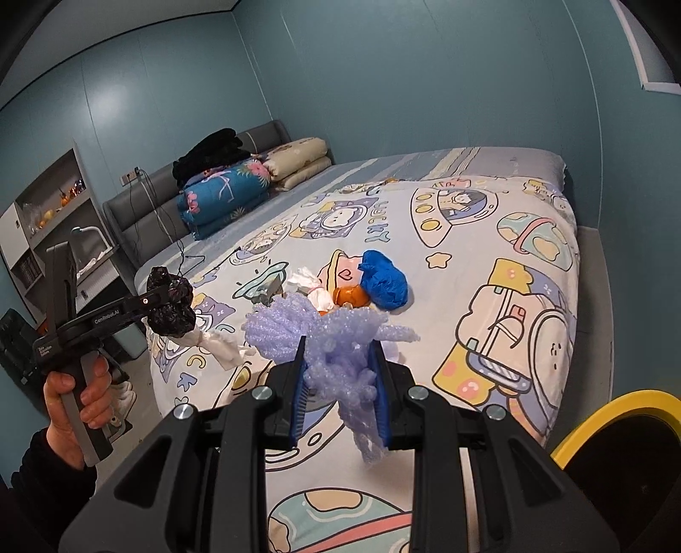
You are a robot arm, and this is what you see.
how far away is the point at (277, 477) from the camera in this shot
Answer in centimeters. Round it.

Its depth is about 22 cm.

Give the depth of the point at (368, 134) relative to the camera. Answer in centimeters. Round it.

About 178 cm.

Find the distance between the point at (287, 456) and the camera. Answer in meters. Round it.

Maybe 0.24 m.

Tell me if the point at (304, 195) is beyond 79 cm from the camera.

yes

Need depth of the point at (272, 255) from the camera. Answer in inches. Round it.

I'd say 30 in.

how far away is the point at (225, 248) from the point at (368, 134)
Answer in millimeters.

They're about 1367 mm apart.

